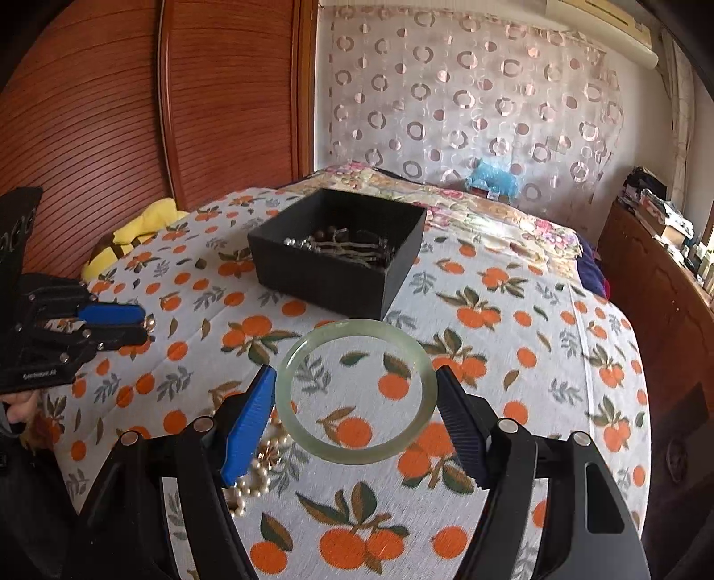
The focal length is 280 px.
closer: the spot at pixel [308, 146] or the spot at pixel [152, 384]: The spot at pixel [152, 384]
range the spot at pixel [152, 384] to the spot at pixel [317, 186]: 1.16 m
front-most of the spot at pixel [397, 221], the spot at pixel [349, 107]: The spot at pixel [397, 221]
more remote of the spot at pixel [184, 99] and the spot at pixel [534, 98]: The spot at pixel [534, 98]
camera depth of the spot at pixel [317, 186]: 1.16 m
true distance the spot at pixel [349, 107] to the spot at pixel [534, 98]: 1.43 m
